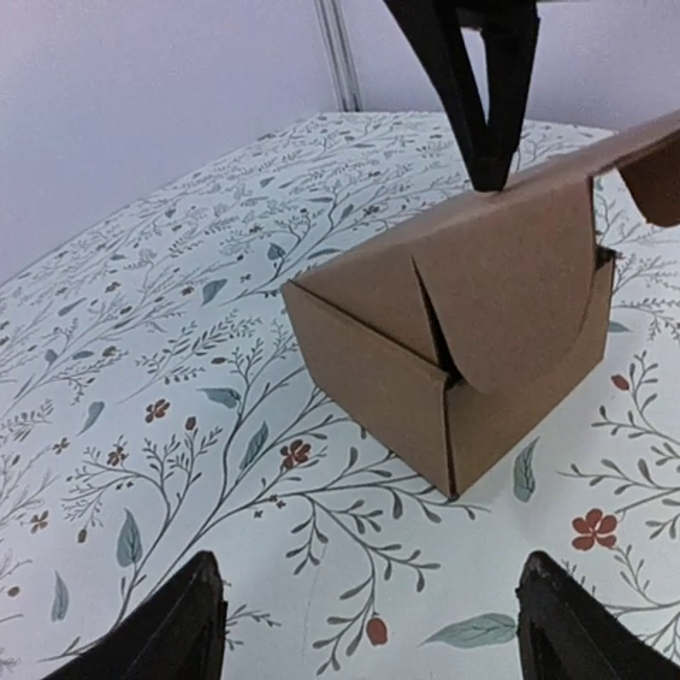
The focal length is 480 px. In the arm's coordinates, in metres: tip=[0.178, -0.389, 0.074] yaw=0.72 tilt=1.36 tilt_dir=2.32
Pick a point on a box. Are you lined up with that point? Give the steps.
Box: at (454, 326)
Where the gripper would land, going straight down: (402, 659)
Gap right in the picture ≈ 0.025 m
Gap up in the picture ≈ 0.060 m
Picture right, in the arm's axes = (cos(yaw), sin(yaw)) = (cos(0.72), sin(0.72)) = (0.752, 0.659)
Picture up, in the arm's axes = (-sin(yaw), cos(yaw)) = (-0.659, 0.752)
Move = gap right · picture right + gap up · picture up = 0.025 · (0.752, 0.659) + 0.060 · (-0.659, 0.752) = (-0.021, 0.062) m
Target = tip + move = (0.178, -0.389) + (-0.021, 0.062) = (0.157, -0.327) m
Length of the move = √((-0.021)² + 0.062²) = 0.065 m
Lined up (within 0.02 m)? 0.065 ≥ 0.02, so no
